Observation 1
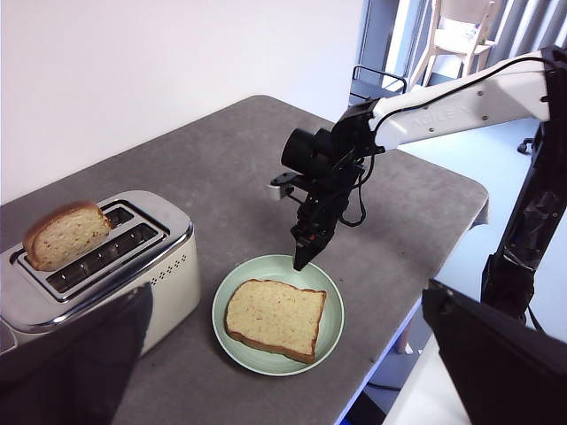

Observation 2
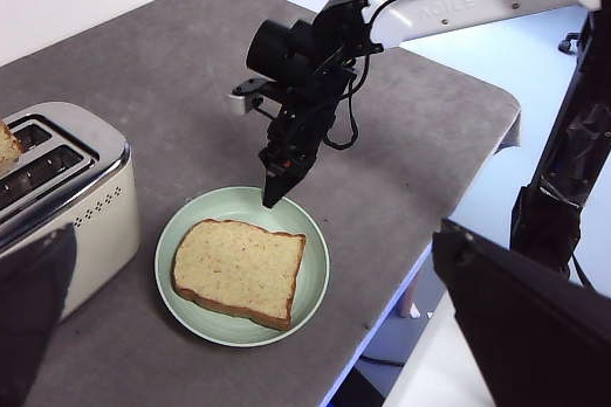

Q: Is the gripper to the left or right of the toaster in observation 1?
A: right
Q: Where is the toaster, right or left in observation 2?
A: left
